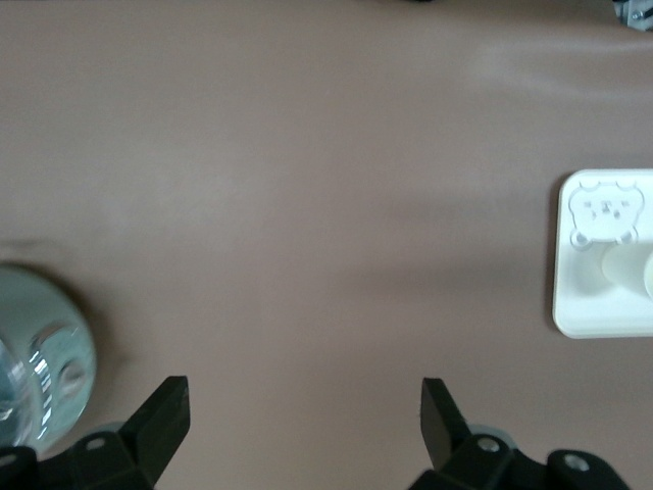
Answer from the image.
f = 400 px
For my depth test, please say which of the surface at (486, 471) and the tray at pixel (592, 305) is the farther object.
tray at pixel (592, 305)

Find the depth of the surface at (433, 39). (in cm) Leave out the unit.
49.3

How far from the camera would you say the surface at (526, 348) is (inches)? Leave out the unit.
21.4

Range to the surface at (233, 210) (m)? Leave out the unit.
0.507

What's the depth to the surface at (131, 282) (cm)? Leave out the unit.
51.2

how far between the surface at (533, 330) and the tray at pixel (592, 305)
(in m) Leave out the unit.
0.087

